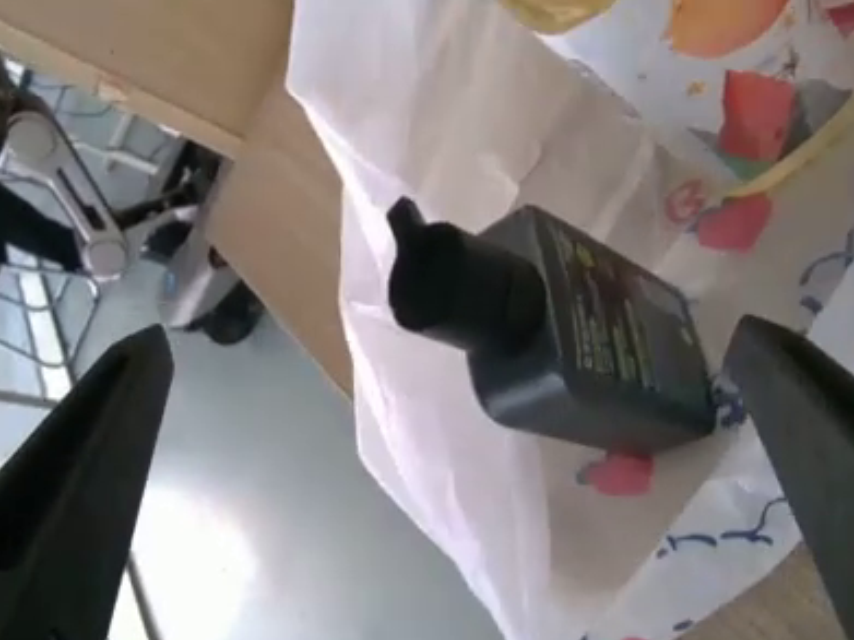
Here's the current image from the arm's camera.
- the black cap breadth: 27 mm
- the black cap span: 43 mm
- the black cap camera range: 179 mm
